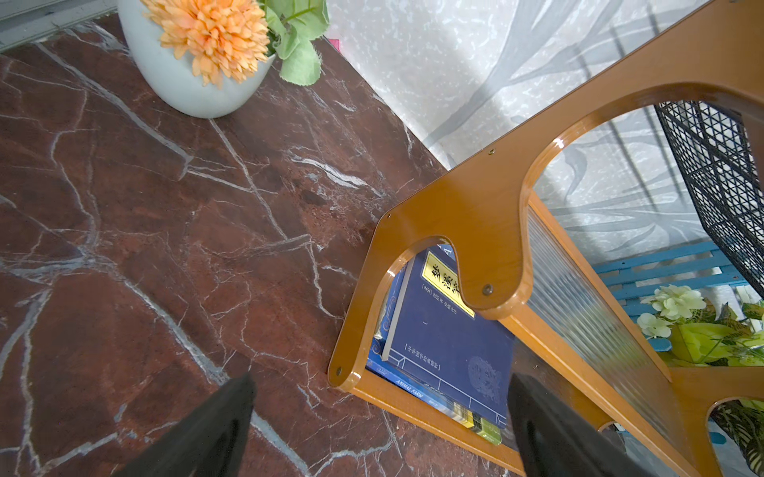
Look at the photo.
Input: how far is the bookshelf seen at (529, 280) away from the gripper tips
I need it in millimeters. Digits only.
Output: 98
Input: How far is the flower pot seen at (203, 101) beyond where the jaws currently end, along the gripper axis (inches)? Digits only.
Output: 6.7
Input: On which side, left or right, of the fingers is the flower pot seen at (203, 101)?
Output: left
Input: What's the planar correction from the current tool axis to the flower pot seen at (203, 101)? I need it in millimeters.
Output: left: 139, then up: 82
